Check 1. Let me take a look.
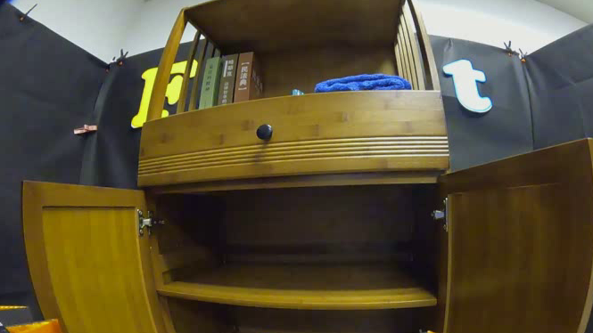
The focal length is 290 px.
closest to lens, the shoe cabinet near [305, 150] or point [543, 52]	the shoe cabinet near [305, 150]
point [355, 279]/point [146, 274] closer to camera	point [146, 274]
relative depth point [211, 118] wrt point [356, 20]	-9.5 centimeters
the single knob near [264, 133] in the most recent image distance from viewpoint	16.5 centimeters
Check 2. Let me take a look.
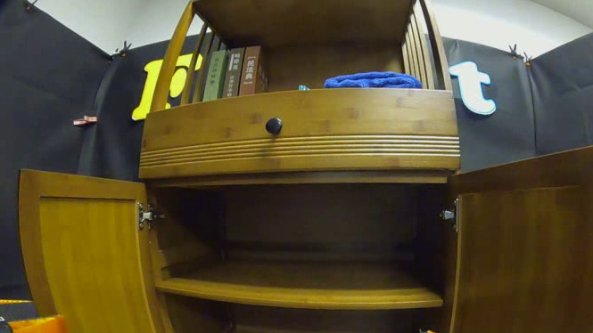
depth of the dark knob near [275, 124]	16.1 centimeters
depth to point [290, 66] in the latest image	34.3 centimeters
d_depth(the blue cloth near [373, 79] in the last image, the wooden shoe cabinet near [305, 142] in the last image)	4.2 centimeters
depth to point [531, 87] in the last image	37.9 centimeters
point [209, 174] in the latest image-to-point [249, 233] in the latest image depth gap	15.1 centimeters
